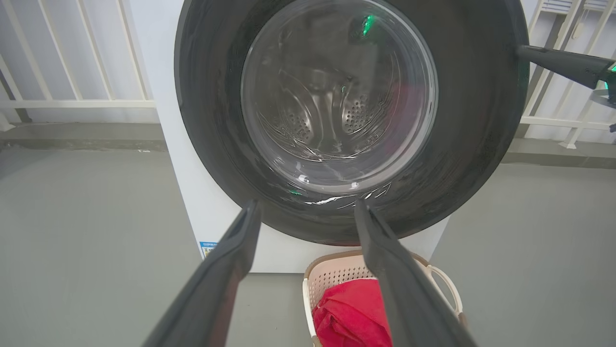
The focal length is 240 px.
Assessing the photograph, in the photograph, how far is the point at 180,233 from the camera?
0.723 meters

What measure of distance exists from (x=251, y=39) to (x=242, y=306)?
558mm

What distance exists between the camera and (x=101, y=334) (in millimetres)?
468

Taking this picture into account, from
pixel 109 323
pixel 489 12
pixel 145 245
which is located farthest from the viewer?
pixel 145 245

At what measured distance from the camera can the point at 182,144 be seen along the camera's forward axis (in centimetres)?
42.1

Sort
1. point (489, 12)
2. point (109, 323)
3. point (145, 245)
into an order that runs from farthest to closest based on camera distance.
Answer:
point (145, 245)
point (109, 323)
point (489, 12)

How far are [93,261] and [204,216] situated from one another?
389mm

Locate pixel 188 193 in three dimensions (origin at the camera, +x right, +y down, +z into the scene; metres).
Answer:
(-0.248, 0.018, 0.479)

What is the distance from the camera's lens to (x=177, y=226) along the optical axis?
0.744 meters

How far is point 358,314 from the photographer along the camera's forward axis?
1.568 feet

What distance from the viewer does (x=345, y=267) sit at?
550 millimetres

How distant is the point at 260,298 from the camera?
0.580 meters

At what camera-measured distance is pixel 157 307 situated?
53.3 cm

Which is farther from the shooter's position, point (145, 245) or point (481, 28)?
point (145, 245)

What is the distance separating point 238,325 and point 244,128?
0.434 metres

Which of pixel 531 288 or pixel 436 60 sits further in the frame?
pixel 531 288

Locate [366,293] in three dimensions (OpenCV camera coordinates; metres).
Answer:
(0.129, 0.240, 0.515)

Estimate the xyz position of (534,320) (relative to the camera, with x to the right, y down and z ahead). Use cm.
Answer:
(61.5, 37.0, 59.7)

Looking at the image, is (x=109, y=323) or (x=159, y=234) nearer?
(x=109, y=323)

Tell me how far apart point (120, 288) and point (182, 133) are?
1.470 feet

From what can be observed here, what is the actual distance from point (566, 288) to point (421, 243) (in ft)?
2.013

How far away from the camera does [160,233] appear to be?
71.5 centimetres

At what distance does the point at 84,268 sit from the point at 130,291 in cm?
15.8
